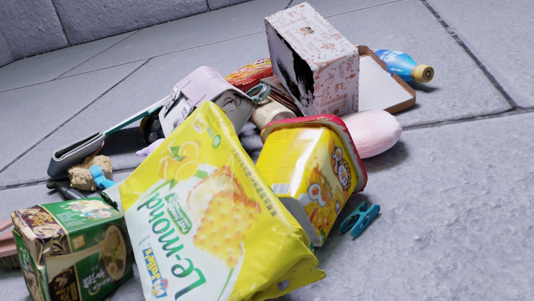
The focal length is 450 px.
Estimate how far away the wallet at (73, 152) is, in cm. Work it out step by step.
Edge pixels: (48, 176), (100, 132)
Physical size ≈ 12.9 cm
Size in pixels = √((100 − 48)² + (176 − 132)²) = 68 px
Distance from the camera = focal length × physical size ÷ size in pixels = 450 × 12.9 ÷ 68 = 85.4 cm
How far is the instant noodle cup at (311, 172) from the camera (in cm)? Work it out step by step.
Edge pixels: (263, 127), (334, 222)
Physical size ≈ 13.6 cm
Size in pixels = √((334 − 263)² + (222 − 127)²) = 119 px
Distance from the camera = focal length × physical size ÷ size in pixels = 450 × 13.6 ÷ 119 = 51.4 cm
